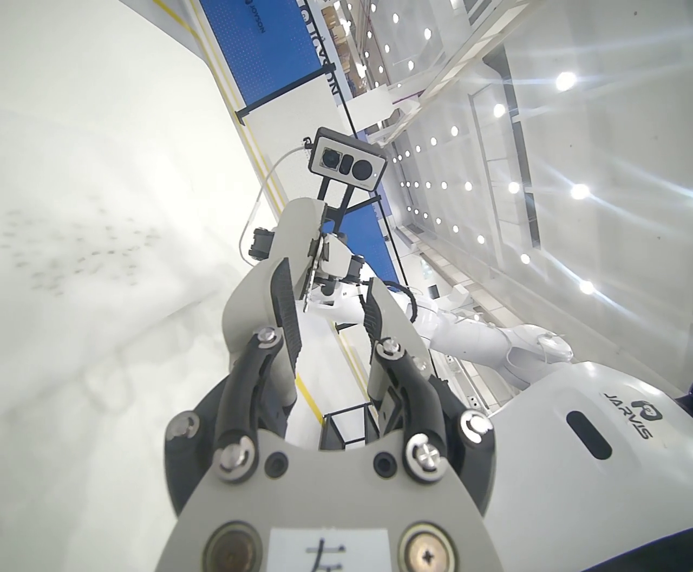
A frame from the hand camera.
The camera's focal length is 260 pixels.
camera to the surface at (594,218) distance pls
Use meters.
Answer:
3.42 m
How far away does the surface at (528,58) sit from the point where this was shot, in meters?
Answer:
3.29 m
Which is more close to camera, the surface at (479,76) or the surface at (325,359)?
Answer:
the surface at (325,359)
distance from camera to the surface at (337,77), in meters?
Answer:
2.67 m
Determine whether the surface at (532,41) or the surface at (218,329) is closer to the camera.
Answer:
the surface at (218,329)
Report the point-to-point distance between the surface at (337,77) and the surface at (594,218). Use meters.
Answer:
3.90 m
